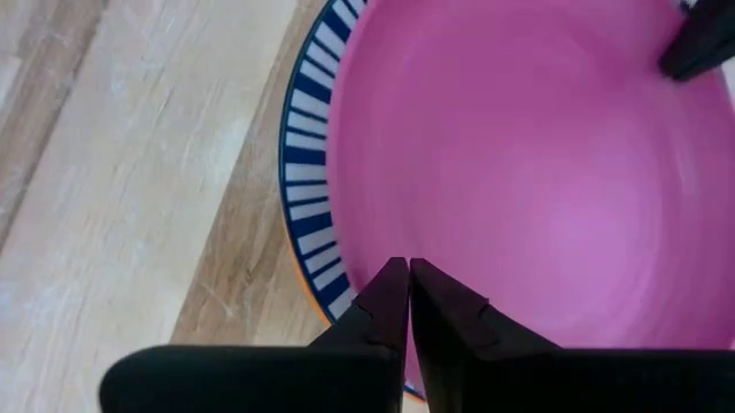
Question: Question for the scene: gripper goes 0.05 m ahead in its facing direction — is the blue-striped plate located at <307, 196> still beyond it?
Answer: nope

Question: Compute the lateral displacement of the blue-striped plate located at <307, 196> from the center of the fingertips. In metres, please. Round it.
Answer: 0.03 left

